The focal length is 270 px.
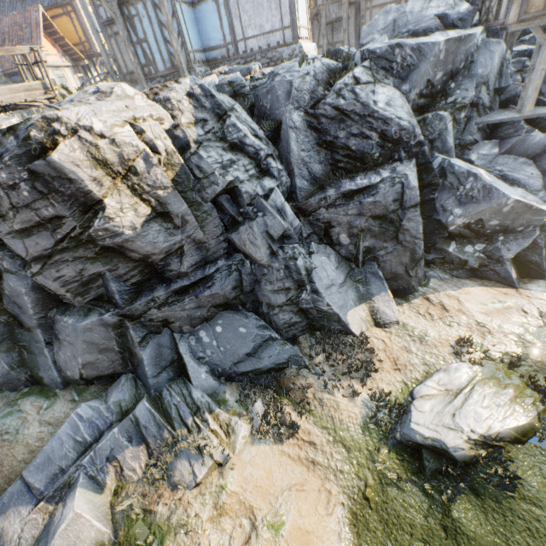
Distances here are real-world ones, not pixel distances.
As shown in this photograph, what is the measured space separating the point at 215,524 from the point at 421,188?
449 inches

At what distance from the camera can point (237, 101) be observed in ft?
30.1

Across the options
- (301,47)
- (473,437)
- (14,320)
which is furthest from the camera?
(301,47)

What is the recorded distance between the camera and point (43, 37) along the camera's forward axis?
18062 mm

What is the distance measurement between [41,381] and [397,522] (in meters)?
10.5

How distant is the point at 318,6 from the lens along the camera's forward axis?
17.6 meters

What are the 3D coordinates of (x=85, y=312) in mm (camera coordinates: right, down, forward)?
(-5112, 1083, 7453)

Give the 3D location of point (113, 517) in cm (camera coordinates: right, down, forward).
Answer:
(-351, 539, 602)

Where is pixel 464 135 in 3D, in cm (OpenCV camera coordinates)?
(807, -581, 1151)

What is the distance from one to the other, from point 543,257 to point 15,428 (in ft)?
65.3

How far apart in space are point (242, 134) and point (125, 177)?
3.46 metres

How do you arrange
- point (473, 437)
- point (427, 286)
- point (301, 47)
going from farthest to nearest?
point (301, 47) → point (427, 286) → point (473, 437)

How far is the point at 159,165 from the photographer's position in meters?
6.72

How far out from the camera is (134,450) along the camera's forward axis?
275 inches

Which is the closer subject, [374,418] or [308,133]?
[374,418]

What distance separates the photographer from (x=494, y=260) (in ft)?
36.7

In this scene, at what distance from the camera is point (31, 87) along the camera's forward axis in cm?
672

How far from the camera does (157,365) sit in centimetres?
818

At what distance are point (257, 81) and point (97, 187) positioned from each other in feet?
22.6

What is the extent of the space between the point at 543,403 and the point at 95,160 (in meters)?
12.3

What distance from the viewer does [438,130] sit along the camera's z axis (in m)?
10.4

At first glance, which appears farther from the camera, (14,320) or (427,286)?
(427,286)
